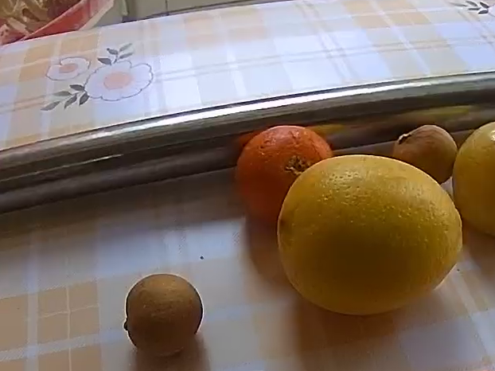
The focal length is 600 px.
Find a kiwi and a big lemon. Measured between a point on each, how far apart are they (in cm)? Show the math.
Kiwi: pixel (164, 307), depth ≈ 19.1 cm
Big lemon: pixel (367, 228), depth ≈ 18.3 cm
Difference across the image ≈ 7.0 cm
Depth difference = 19.1 - 18.3 = 0.8 cm
Total distance = √(difference across the image² + depth difference²) = √(7.0² + 0.8²) = 7.0 cm
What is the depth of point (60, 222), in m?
0.239
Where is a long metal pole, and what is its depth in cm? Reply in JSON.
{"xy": [186, 142], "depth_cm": 24.2}
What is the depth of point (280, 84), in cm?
30.8
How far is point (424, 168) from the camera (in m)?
0.243
